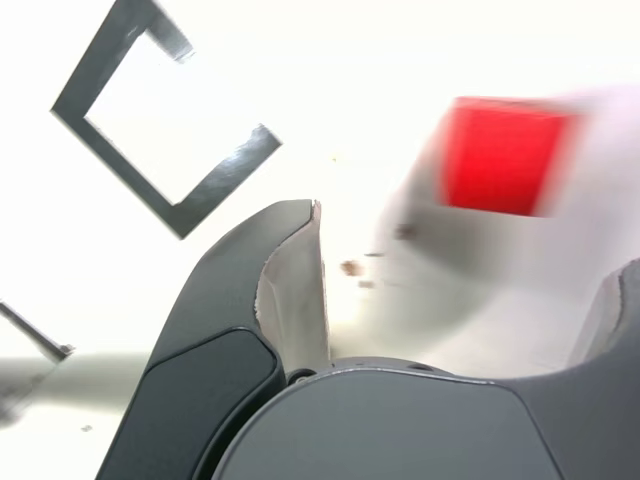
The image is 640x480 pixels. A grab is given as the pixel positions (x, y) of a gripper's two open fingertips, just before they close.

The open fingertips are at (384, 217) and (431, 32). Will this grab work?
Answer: No

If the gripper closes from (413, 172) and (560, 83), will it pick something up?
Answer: Yes

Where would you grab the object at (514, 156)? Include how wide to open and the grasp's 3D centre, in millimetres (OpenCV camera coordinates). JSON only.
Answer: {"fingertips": [[457, 226], [540, 45]], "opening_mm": 84, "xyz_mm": [80, -43, 176]}

